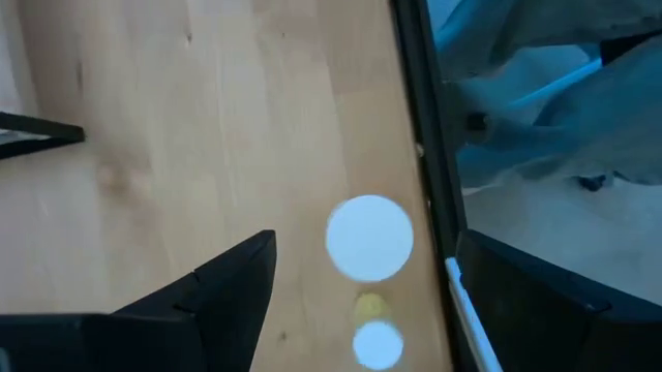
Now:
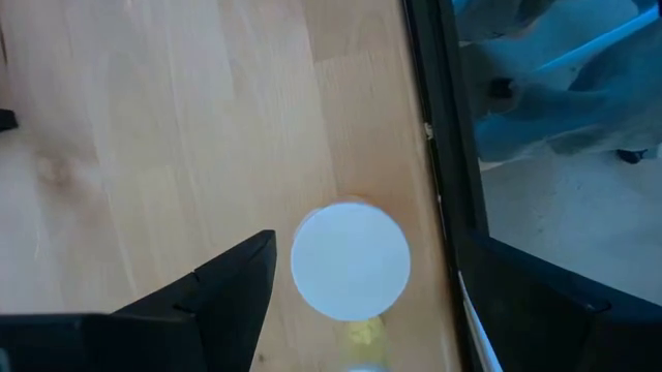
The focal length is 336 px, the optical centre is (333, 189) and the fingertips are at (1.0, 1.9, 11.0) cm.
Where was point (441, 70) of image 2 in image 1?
[429, 103]
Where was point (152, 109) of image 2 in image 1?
[201, 129]
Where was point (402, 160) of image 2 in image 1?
[401, 173]
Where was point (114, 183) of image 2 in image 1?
[166, 188]
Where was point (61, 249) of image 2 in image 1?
[114, 243]
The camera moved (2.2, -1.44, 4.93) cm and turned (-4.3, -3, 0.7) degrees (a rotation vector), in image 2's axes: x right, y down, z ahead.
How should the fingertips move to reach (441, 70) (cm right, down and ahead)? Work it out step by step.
Same point in image 1: (429, 103)
Lens distortion: small, but the shift is too small to rely on once the turn is undone
Estimated depth: about 17.7 cm
Right of the camera = (x - centre x) * depth / focal length = (441 - 333) * 17.7 / 336 = 5.7 cm
Down from the camera = (y - centre y) * depth / focal length = (70 - 189) * 17.7 / 336 = -6.3 cm
Offset = (right, down, depth) - fingertips = (5.7, -6.3, 17.7) - (1.0, 1.9, 11.0) = (4.7, -8.2, 6.7) cm
Would closing now pinch that exact spot? no
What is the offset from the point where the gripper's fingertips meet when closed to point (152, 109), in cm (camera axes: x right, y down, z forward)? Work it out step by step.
Same point in image 1: (201, 129)
Lens distortion: small
Without the rotation = (201, 129) rotated by (4.3, 3, -0.7) degrees = (218, 106)
Parallax in x = 218 - 152 = 66 px
Pixels from centre = 218 - 333 = -115 px
Depth = (focal length * move right - pixels from centre * move ahead) / parallax = (336 * 2.2 - (-115) * 4.93) / 66 = (739.2 - (-566.95)) / 66 = 1306.15 / 66 = 19.8 cm
Right of the camera: about -10.8 cm
Down from the camera: about -4.8 cm
Offset = (right, down, depth) - fingertips = (-10.8, -4.8, 19.8) - (1.0, 1.9, 11.0) = (-11.8, -6.7, 8.8) cm
Would closing now pinch that exact spot? no
